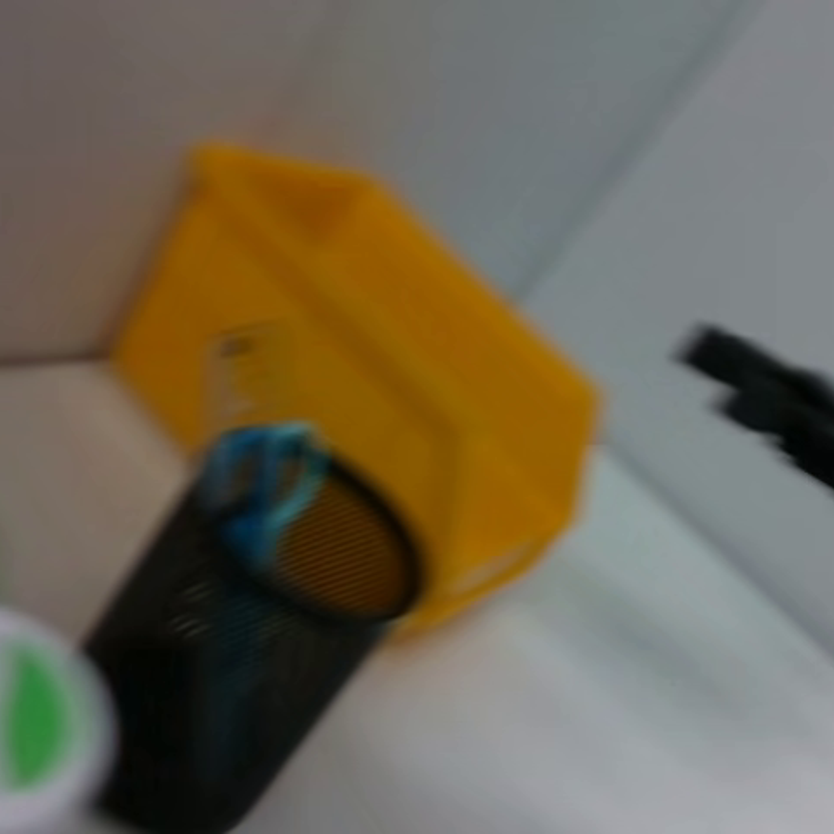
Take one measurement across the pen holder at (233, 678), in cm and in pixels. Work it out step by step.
Physical size ≈ 12.6 cm
Opposite edges: (102, 795), (357, 476)
Size in the image = √((357 − 102)² + (795 − 476)²) = 408 px
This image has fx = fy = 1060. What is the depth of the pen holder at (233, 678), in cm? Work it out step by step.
Distance = focal length × physical size ÷ size in the image = 1060 × 12.6 ÷ 408 = 32.7 cm
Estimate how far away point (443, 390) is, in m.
0.417
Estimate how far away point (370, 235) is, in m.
0.573
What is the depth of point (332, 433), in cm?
45.0
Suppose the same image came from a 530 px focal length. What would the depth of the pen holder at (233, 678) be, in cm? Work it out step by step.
Distance = focal length × physical size ÷ size in the image = 530 × 12.6 ÷ 408 = 16.4 cm
